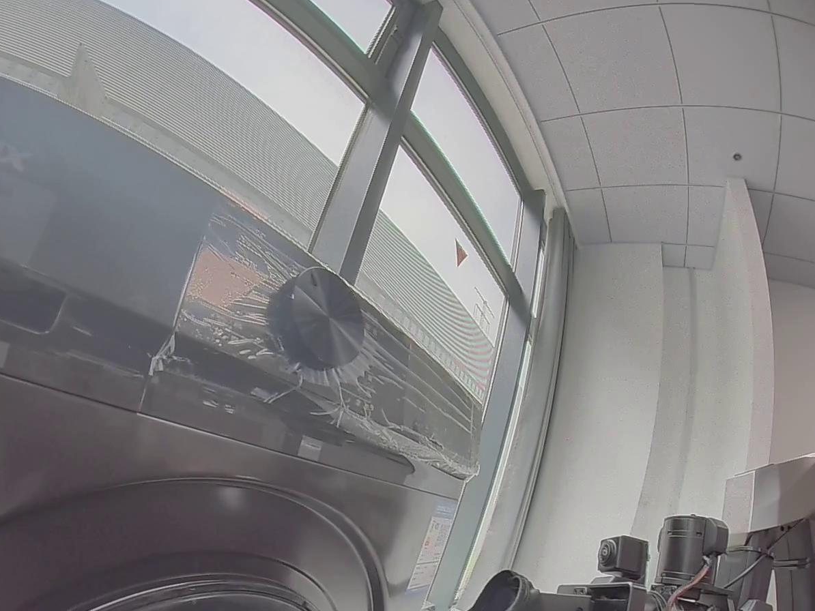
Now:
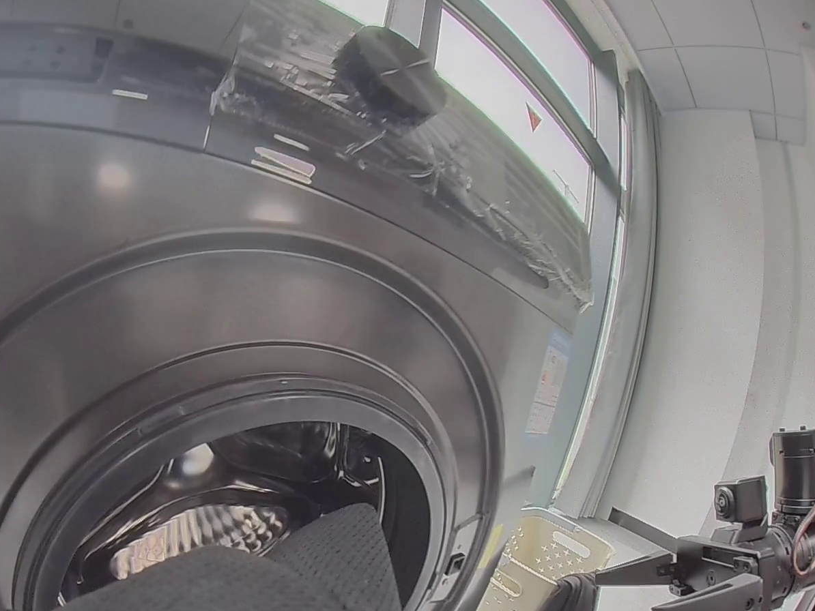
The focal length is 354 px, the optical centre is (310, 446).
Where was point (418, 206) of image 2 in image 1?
[322, 438]
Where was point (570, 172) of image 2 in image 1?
[487, 302]
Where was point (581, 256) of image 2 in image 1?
[471, 435]
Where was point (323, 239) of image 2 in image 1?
[237, 476]
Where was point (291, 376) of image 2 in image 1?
[198, 582]
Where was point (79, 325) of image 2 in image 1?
[21, 549]
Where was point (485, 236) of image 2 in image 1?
[381, 449]
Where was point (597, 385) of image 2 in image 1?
[497, 497]
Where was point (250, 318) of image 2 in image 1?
[166, 541]
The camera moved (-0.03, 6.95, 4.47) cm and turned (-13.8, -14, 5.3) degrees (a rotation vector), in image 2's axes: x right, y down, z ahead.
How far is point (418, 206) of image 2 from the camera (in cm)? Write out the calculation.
In image 1: (322, 438)
Lens distortion: too large to triangulate
Depth by eye ≈ 16.6 cm
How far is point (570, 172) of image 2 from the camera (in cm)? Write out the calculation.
In image 1: (487, 302)
Lens distortion: too large to triangulate
Depth by eye ≈ 115.6 cm
